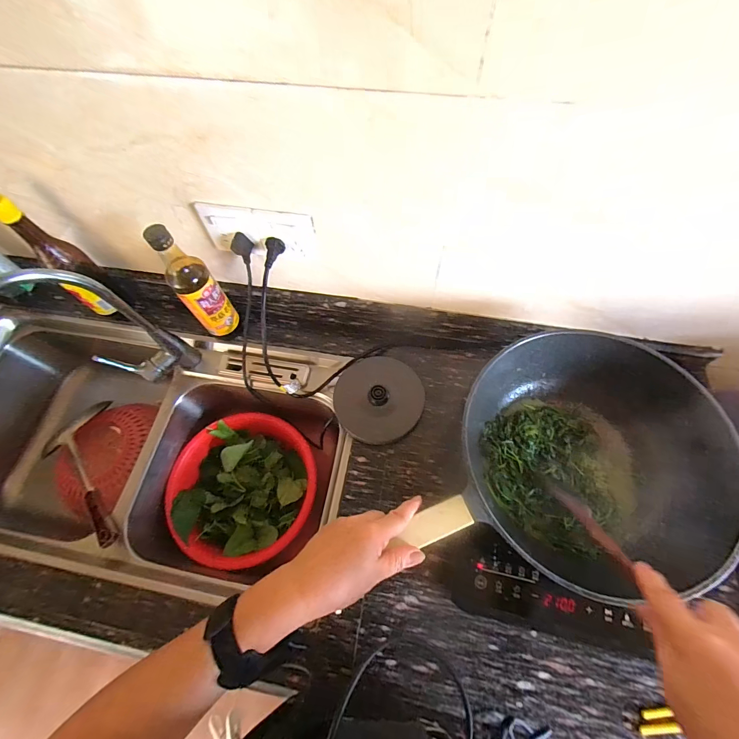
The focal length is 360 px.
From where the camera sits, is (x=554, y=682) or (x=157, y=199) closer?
(x=554, y=682)

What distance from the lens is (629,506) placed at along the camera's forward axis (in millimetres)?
487

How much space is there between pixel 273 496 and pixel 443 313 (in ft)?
1.644

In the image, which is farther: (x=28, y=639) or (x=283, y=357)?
(x=28, y=639)

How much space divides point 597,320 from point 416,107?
1.453ft

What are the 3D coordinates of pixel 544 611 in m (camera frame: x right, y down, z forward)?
(0.228, 0.315, 0.465)

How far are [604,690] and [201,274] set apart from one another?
0.813 m

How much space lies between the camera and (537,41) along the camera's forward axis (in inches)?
11.53

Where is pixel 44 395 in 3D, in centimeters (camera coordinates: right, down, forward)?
(-83.7, 6.7, 91.8)

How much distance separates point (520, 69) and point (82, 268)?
2.467 ft

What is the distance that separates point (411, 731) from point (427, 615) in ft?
0.694

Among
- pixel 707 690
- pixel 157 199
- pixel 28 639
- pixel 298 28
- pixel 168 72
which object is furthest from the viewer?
pixel 28 639

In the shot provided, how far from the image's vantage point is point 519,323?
0.625 meters

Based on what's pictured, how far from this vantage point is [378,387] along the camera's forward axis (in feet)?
2.013

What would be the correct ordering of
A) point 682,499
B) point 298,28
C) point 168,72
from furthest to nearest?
point 682,499, point 168,72, point 298,28

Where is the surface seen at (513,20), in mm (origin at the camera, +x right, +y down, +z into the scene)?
(115, -278, 284)

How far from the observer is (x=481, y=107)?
0.347 m

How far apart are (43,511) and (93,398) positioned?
27.1cm

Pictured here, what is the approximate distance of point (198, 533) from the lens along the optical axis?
67.1 cm

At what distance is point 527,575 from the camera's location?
476mm

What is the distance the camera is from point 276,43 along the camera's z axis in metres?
0.327

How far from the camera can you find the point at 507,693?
1.514 ft

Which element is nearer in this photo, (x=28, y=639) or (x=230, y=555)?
(x=230, y=555)
